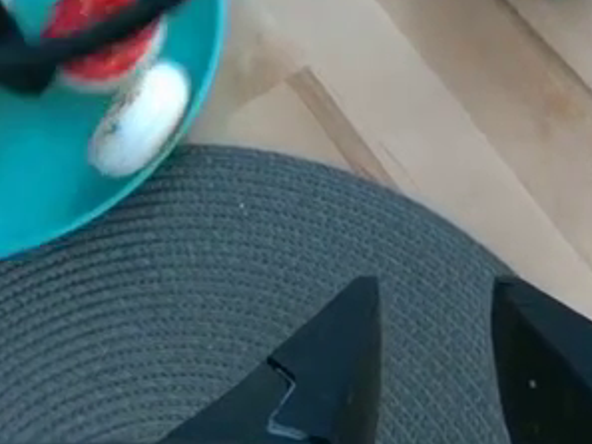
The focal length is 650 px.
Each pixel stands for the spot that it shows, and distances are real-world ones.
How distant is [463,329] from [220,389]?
98 millimetres

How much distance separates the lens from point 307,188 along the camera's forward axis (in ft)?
0.902

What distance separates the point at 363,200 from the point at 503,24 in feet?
0.346

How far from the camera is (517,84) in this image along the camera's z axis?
0.277 m

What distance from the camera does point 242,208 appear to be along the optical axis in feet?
0.906

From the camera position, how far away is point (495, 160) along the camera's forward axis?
270mm

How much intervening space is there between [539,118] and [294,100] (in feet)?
0.355

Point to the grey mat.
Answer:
(152, 305)

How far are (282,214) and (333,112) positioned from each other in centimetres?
5.1

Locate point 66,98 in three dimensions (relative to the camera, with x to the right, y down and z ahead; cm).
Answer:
(-9.7, -5.3, 29.1)

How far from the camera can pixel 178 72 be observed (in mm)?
253

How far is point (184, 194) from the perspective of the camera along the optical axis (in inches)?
11.04

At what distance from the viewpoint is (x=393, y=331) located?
0.842ft

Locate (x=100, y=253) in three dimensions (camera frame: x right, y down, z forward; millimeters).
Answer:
(-78, 13, 278)

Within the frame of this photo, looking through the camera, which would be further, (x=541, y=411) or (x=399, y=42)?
(x=399, y=42)

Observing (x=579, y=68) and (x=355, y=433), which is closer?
(x=355, y=433)

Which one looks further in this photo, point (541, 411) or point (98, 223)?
point (98, 223)

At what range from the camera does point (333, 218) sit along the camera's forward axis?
0.271m
